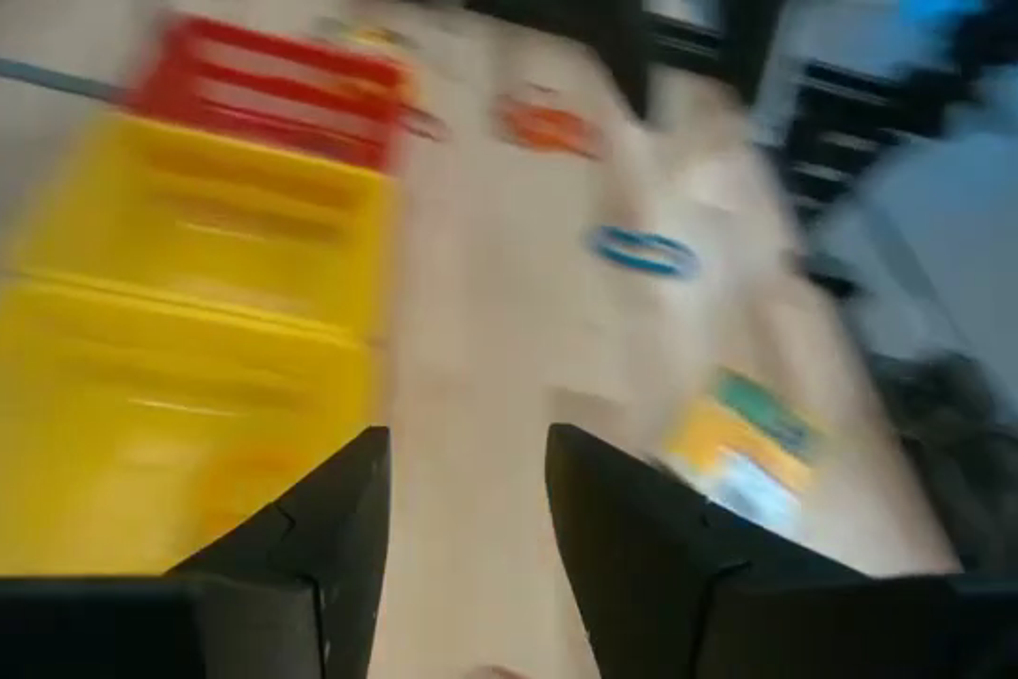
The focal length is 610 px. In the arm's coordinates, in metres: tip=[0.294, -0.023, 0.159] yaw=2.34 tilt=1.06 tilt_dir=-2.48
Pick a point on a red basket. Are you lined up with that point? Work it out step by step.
Red basket: at (251, 85)
Where the gripper would land if lowered vertically: (362, 668)
Gap right in the picture ≈ -0.101 m
Gap up in the picture ≈ 0.337 m
Picture right, in the arm's axes = (cos(yaw), sin(yaw)) = (cos(2.34), sin(2.34)) = (-0.696, 0.718)
Picture up, in the arm's axes = (-sin(yaw), cos(yaw)) = (-0.718, -0.696)
Move = gap right × picture right + gap up × picture up = -0.101 × (-0.696, 0.718) + 0.337 × (-0.718, -0.696) = (-0.172, -0.307) m
Target = tip + move = (0.294, -0.023) + (-0.172, -0.307) = (0.122, -0.330) m
Length of the move = √((-0.172)² + (-0.307)²) = 0.352 m
Lined up (within 0.02 m)? 0.352 ≥ 0.02, so no
